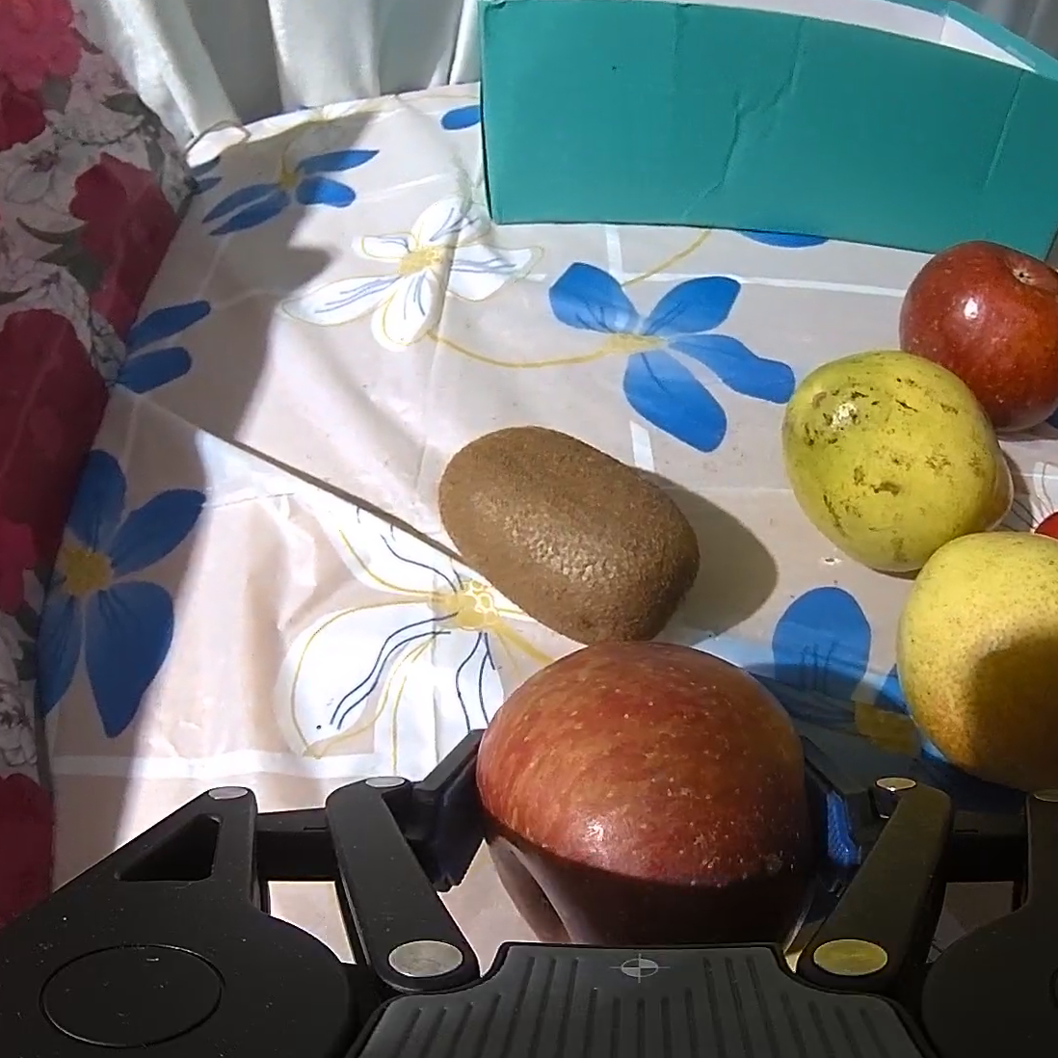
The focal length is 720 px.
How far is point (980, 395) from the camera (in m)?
0.22
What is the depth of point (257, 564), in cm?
19.1
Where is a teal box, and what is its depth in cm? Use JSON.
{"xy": [770, 122], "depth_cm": 25.5}
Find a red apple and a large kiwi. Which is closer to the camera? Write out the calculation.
Red apple: pixel (643, 767), depth ≈ 9.8 cm
Large kiwi: pixel (567, 545), depth ≈ 16.0 cm
Compare the depths: 9.8 < 16.0
Closer to the camera: red apple
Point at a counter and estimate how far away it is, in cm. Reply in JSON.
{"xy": [269, 556], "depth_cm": 19.2}
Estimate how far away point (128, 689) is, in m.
0.17
